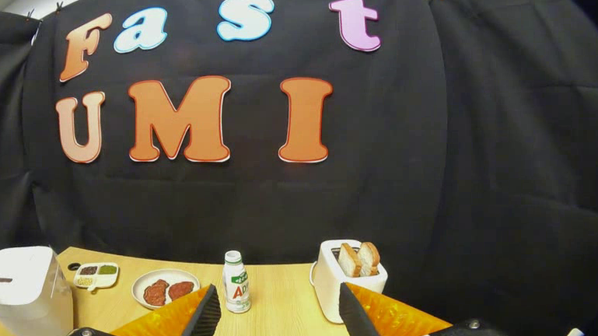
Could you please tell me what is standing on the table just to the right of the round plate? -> A white and green bottle.
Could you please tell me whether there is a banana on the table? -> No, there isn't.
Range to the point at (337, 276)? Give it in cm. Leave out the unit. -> 44.9
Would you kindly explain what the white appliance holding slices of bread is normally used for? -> It is normally used for toasting bread.
